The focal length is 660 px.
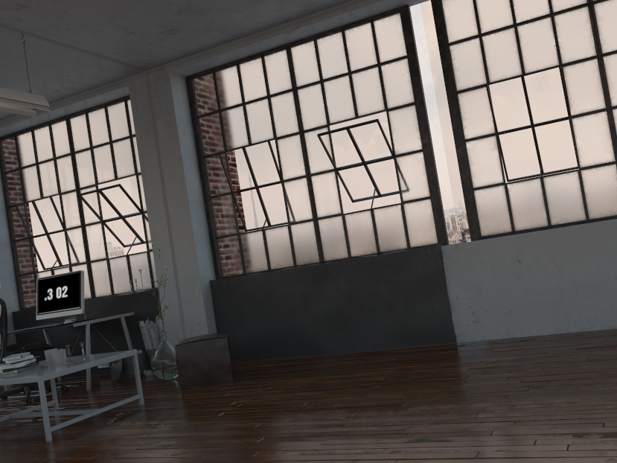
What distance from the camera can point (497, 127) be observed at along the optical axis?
5.92 metres

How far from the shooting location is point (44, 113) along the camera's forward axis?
7815mm

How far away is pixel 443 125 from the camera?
3247 cm

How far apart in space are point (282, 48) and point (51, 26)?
2.25 metres

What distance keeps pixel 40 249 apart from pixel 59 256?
11.9 inches

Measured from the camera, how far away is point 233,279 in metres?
6.95

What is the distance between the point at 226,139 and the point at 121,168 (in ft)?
4.83

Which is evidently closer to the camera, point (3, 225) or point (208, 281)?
point (208, 281)

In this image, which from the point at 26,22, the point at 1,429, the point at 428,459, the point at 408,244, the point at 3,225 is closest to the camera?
the point at 428,459

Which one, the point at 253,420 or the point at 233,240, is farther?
the point at 233,240

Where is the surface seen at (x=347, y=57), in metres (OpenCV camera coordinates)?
(0.39, -1.71, 6.51)

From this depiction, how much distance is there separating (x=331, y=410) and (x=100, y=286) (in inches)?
186

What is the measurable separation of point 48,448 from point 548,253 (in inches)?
164

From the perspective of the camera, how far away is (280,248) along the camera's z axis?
6882mm

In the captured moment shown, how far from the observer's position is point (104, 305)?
7692 millimetres

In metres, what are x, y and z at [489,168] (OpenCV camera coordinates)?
(1.63, -0.57, 5.97)

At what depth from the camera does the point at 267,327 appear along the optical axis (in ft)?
22.3

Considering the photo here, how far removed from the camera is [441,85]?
3235 cm

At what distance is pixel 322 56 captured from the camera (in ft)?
21.8

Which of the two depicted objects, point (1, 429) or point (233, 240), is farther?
point (233, 240)

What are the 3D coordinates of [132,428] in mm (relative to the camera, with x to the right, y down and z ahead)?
(-1194, 1332, 4429)

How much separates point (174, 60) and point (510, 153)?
3.57 m

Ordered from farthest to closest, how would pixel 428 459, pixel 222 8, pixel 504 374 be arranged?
pixel 222 8, pixel 504 374, pixel 428 459
